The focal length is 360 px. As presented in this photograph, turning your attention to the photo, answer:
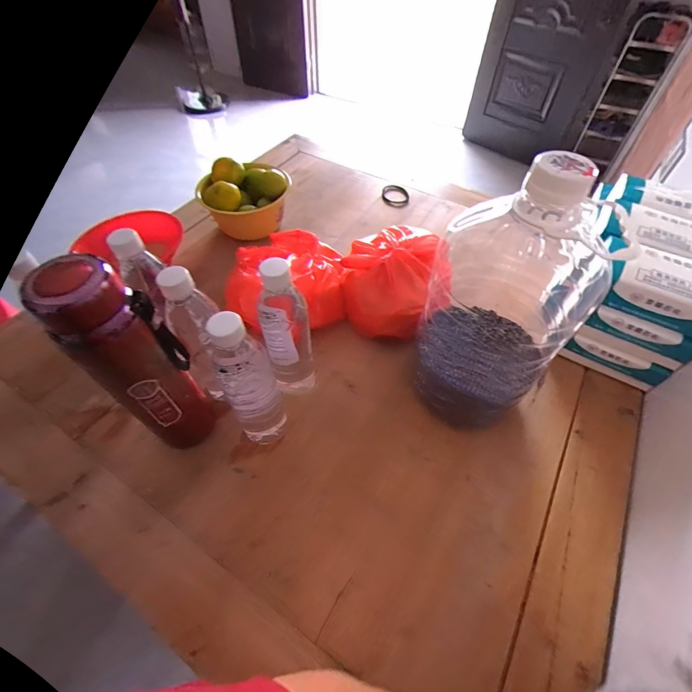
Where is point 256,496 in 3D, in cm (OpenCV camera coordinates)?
(-11.5, 19.2, 46.3)

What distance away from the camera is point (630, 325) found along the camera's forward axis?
1.612 ft

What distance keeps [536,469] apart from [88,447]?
0.619 meters

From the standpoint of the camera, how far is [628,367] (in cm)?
52.9

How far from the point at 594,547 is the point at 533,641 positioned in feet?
0.422

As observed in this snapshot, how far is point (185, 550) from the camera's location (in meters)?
0.424

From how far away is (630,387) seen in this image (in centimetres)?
54.9

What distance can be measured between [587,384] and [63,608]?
0.728 m

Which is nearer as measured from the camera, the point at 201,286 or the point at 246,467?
the point at 246,467

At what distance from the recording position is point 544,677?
355mm

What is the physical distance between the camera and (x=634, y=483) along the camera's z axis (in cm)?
46.8

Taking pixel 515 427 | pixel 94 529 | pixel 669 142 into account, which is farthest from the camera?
pixel 669 142

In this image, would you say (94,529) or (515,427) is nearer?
(94,529)

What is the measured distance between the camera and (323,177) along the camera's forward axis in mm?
926

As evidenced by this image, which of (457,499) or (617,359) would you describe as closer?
(457,499)

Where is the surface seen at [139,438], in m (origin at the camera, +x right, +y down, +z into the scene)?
(-0.299, 0.134, 0.526)

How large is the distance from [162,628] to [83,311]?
333mm

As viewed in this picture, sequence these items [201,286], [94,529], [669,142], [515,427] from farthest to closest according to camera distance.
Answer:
[669,142], [201,286], [515,427], [94,529]

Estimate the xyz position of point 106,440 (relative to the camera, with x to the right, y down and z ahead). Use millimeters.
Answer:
(-341, 135, 516)

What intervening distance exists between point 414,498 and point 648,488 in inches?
11.24

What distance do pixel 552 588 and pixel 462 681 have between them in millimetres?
137

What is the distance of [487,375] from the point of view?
1.494ft

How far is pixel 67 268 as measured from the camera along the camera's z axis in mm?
302
